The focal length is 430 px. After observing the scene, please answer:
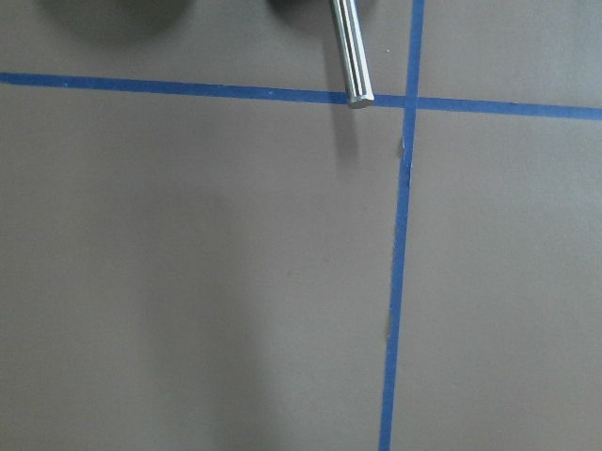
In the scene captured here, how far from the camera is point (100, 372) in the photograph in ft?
1.23

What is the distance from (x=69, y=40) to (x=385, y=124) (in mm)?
271

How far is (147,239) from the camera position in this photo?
1.208ft

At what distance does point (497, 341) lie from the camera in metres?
0.38

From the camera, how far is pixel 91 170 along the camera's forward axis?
364 mm

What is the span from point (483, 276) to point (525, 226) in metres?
0.06

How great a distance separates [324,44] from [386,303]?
0.23 metres

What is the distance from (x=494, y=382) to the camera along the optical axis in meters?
0.38

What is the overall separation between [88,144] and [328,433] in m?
0.32

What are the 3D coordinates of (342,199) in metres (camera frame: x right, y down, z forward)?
(0.035, -0.021, 0.370)

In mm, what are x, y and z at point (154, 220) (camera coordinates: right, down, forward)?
(-125, -3, 368)

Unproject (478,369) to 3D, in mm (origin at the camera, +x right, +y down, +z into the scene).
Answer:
(154, 127, 380)

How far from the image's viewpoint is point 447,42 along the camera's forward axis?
0.37m

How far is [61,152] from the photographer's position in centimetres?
36.3

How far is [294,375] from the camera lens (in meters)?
0.38

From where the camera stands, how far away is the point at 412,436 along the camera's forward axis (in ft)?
1.25

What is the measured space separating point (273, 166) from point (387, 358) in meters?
0.19

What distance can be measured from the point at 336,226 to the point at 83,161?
0.720 ft
